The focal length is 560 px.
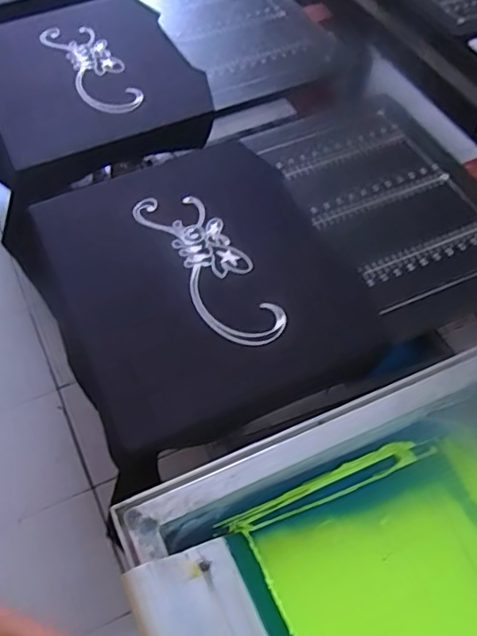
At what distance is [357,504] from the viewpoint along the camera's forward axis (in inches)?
22.48

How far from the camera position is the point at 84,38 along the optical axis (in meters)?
0.979

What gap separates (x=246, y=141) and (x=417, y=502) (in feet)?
1.814

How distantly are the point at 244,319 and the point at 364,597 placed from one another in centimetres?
31.9

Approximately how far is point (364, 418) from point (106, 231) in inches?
16.40

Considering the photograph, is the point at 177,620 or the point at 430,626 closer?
the point at 177,620

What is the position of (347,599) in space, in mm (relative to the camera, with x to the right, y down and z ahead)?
(98, 256, 516)

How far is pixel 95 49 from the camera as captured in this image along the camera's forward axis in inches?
37.64

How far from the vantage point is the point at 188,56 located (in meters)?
0.946

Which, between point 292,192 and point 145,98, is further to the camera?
point 145,98

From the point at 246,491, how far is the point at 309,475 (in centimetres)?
7.0

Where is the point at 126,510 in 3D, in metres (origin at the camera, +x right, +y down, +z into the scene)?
(-0.108, 0.184, 0.526)

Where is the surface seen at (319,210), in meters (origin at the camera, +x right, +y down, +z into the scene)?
(0.108, -0.147, 0.786)

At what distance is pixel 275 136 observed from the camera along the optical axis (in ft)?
2.841

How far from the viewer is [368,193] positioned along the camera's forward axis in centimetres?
80.4

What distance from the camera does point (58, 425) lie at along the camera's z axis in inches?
56.24

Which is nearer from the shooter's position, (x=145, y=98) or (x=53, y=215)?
(x=53, y=215)

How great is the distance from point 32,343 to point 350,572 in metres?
1.234

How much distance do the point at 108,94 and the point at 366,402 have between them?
64.4 centimetres

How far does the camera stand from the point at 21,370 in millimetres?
1503

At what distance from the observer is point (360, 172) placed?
2.704 ft

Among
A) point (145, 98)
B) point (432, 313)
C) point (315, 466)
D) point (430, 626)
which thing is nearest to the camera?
point (430, 626)

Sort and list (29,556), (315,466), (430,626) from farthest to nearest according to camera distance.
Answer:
(29,556) → (315,466) → (430,626)
